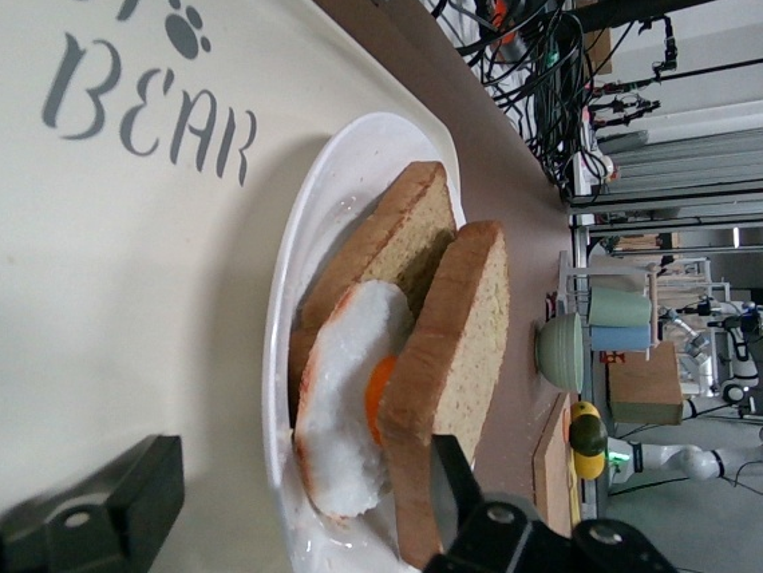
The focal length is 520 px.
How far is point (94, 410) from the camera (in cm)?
13.3
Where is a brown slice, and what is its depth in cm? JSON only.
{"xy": [439, 388], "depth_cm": 18.0}
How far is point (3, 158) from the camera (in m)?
0.12
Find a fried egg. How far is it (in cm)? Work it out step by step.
Position in the image: (368, 325)
Opposite edges: (330, 515), (369, 281)
Size in pixels = √((369 - 330)² + (515 - 281)²) = 237 px
Actual size ≈ 9.0 cm
Depth = focal length × actual size / size in pixels = 520 × 9.0 / 237 = 19.7 cm
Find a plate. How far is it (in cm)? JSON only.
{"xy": [344, 184], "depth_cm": 22.2}
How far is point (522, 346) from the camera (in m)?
0.67
